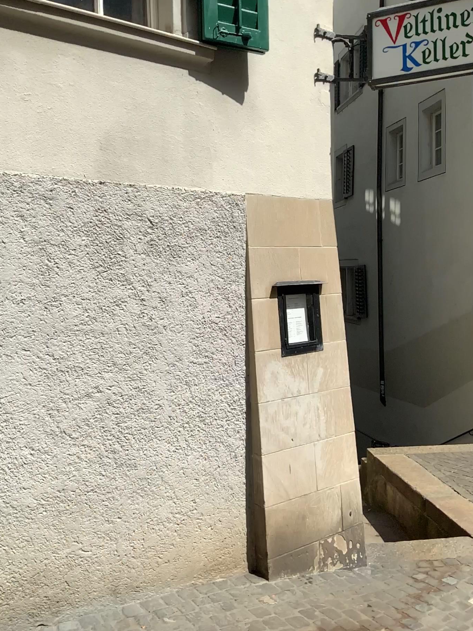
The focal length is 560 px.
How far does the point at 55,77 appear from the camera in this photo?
248cm

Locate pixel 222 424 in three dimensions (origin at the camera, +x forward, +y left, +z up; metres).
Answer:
(3.15, 0.08, -0.62)

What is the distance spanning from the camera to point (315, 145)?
3.46 m

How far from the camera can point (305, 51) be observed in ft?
11.1

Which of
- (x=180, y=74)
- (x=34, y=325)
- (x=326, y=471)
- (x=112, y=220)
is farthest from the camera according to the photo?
(x=326, y=471)

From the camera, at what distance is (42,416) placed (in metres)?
2.53

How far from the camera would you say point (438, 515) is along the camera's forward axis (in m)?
4.65

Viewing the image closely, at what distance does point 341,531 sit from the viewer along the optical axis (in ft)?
11.7

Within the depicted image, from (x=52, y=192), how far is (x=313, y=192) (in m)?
1.63

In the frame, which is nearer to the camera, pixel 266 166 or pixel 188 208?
pixel 188 208

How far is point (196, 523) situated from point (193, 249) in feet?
4.94

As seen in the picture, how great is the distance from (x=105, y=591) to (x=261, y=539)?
0.92 metres

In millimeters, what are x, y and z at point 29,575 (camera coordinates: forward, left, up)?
(2519, 938, -1177)

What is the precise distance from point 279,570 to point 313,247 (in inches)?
76.9

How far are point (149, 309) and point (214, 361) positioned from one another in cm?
50

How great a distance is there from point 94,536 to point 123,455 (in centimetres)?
40

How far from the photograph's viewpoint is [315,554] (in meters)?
3.41

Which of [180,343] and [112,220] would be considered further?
[180,343]

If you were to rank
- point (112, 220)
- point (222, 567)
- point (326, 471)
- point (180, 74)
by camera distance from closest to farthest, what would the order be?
point (112, 220) < point (180, 74) < point (222, 567) < point (326, 471)

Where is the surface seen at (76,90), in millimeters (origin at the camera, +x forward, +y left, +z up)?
(2545, 731, 1025)

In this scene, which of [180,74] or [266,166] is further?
[266,166]

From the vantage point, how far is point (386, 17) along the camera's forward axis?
3.31 metres

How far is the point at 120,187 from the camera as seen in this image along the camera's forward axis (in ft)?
8.85
